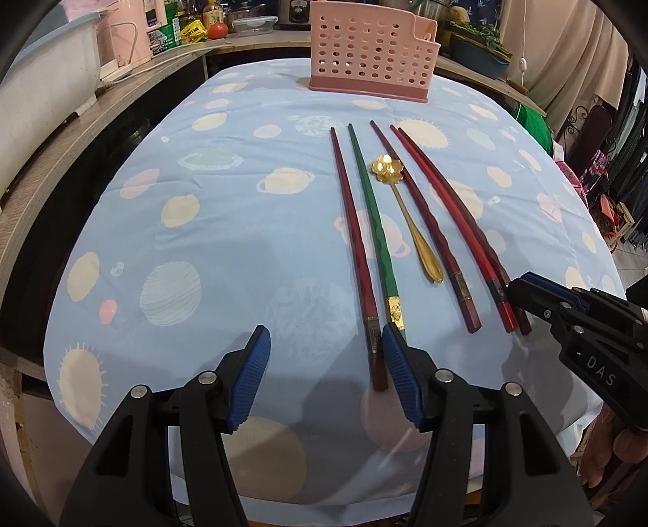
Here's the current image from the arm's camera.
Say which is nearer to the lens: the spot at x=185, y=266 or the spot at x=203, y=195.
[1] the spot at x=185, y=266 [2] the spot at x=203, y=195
[1] the spot at x=185, y=266
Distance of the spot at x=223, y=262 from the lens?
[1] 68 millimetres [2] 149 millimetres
[2] 149 millimetres
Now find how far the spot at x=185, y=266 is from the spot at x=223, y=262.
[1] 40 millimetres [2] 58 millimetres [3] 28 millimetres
[3] 28 millimetres
